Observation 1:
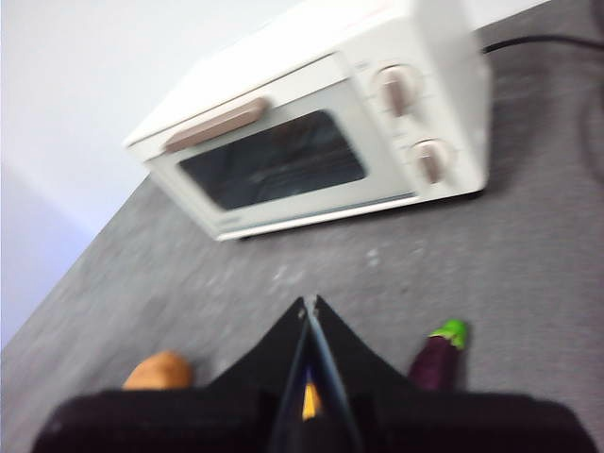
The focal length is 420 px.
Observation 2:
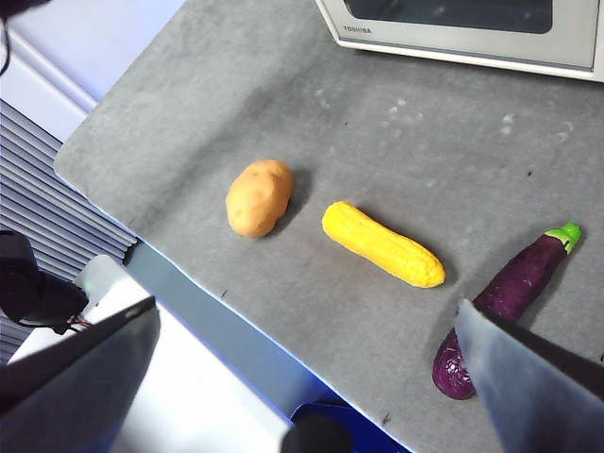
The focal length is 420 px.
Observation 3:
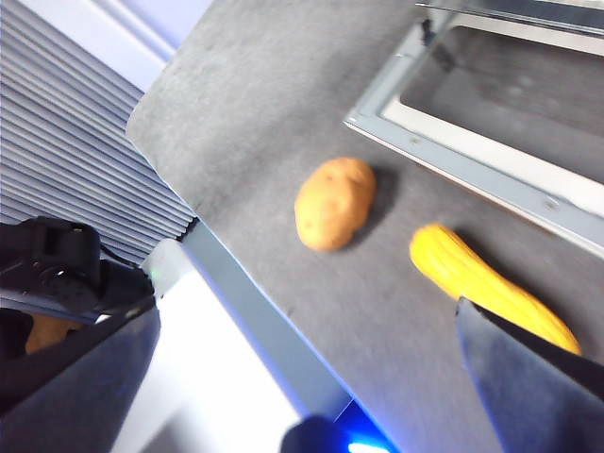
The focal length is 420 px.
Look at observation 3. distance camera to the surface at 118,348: 10.4 centimetres
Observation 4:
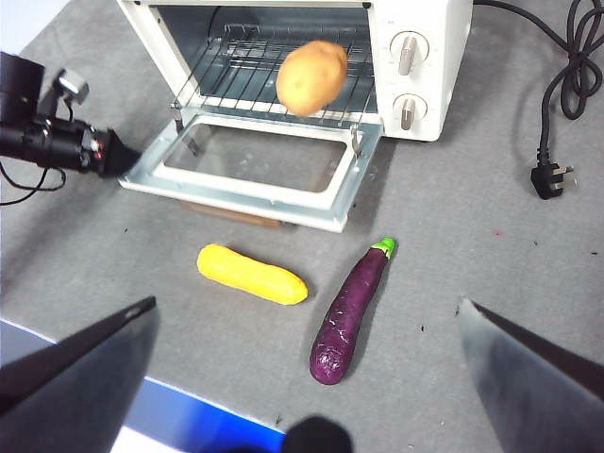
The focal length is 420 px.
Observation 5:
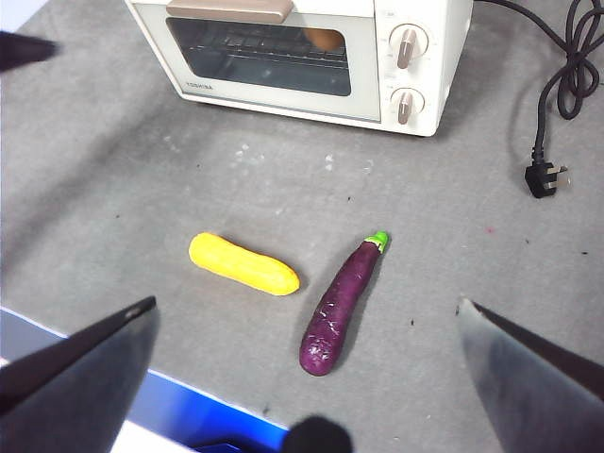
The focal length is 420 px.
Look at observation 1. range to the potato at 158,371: 41.6 centimetres
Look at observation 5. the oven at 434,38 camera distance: 38.7 centimetres
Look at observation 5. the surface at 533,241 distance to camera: 43.9 centimetres
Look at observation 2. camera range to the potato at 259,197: 44.5 centimetres
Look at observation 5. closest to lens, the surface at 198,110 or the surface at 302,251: The surface at 302,251
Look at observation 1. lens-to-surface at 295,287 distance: 47.5 centimetres
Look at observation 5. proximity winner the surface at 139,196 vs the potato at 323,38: The potato at 323,38
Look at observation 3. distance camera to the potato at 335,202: 36.9 centimetres
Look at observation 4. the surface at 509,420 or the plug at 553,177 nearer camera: The surface at 509,420
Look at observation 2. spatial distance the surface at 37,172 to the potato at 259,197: 127.6 centimetres
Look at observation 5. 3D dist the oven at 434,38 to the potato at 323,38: 11.1 centimetres
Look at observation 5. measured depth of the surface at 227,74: 53.6 centimetres
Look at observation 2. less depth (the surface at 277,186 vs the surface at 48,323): The surface at 277,186
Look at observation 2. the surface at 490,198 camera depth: 38.6 centimetres
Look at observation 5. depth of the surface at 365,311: 43.0 centimetres
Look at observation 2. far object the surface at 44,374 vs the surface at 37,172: The surface at 37,172
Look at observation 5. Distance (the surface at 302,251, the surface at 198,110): 29.2 centimetres
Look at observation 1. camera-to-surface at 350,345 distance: 9.8 centimetres
